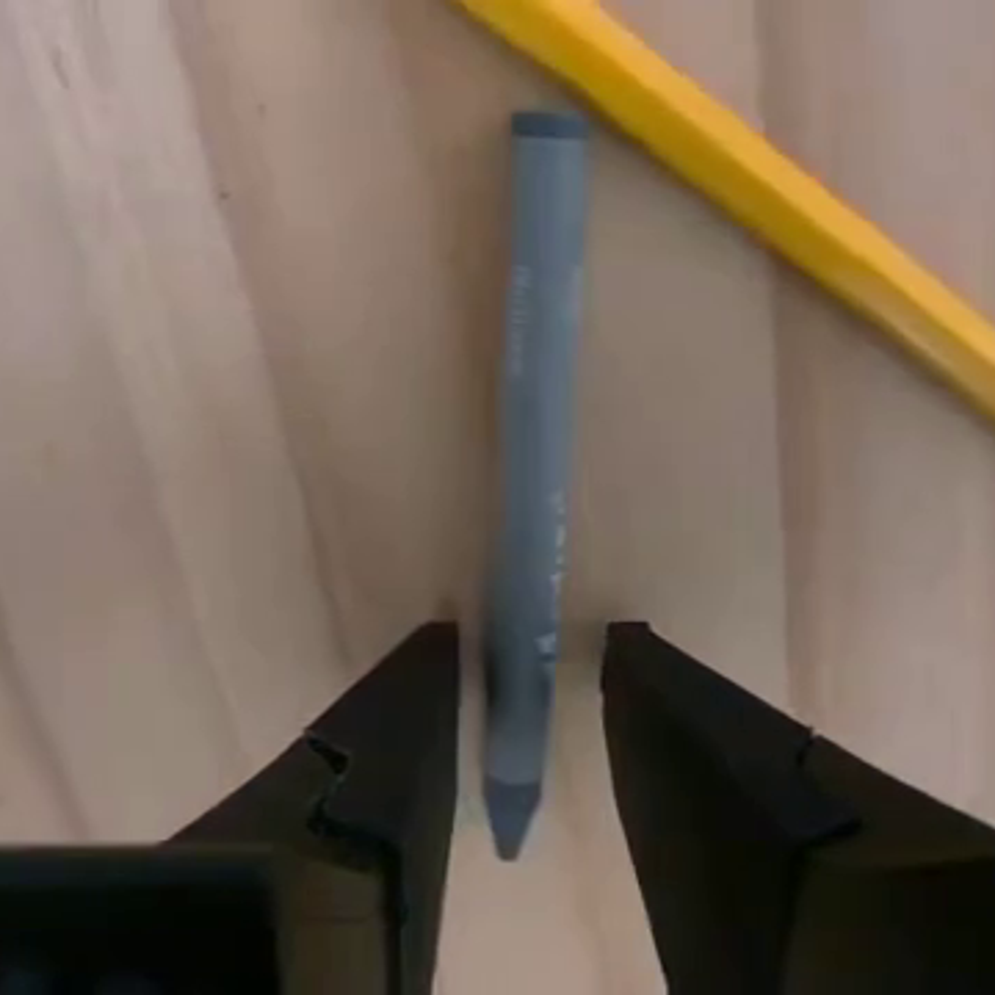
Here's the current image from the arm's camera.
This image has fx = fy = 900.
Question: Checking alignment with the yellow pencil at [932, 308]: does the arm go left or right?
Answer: right

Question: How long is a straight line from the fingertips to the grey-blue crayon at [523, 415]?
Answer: 3.0 cm

